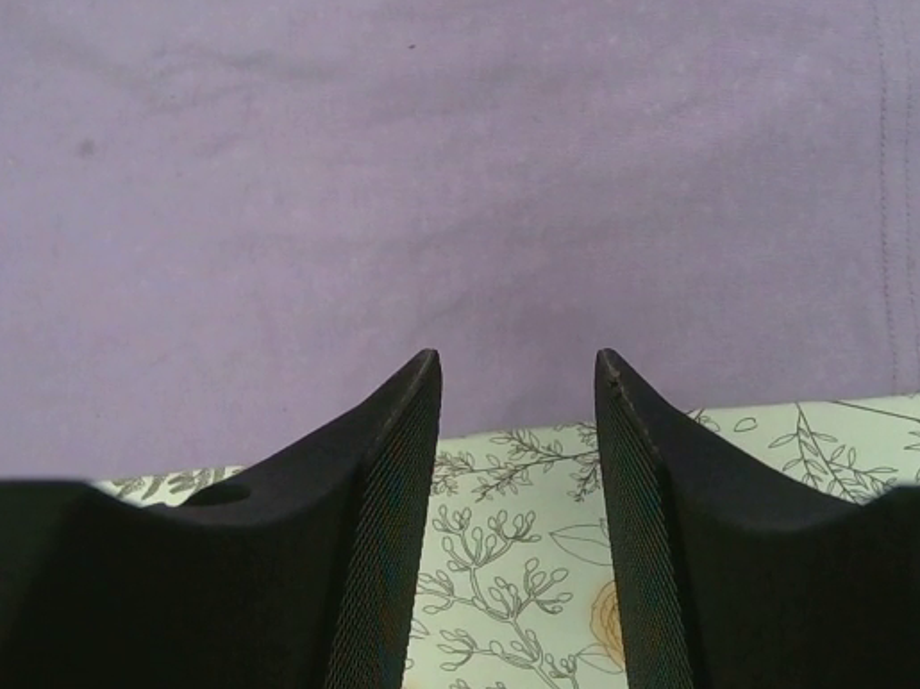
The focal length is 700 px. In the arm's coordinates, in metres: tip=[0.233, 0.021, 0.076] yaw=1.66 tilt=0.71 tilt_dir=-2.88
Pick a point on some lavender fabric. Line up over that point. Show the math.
Lavender fabric: pixel (309, 111)
Where the gripper would land: (552, 300)
Gap right in the image ≈ -0.074 m
Gap up in the image ≈ 0.057 m
Image right, in the arm's axes = (cos(yaw), sin(yaw)) = (cos(1.66), sin(1.66)) = (-0.089, 0.996)
Image up, in the arm's axes = (-sin(yaw), cos(yaw)) = (-0.996, -0.089)
Move = gap right * image right + gap up * image up = -0.074 * (-0.089, 0.996) + 0.057 * (-0.996, -0.089) = (-0.050, -0.079) m
Goal = tip + move = (0.233, 0.021) + (-0.050, -0.079) = (0.183, -0.058) m
Distance to move = sqrt((-0.050)^2 + (-0.079)^2) = 0.093 m
Lined up before the move (within 0.02 m)? 0.093 >= 0.02, so no
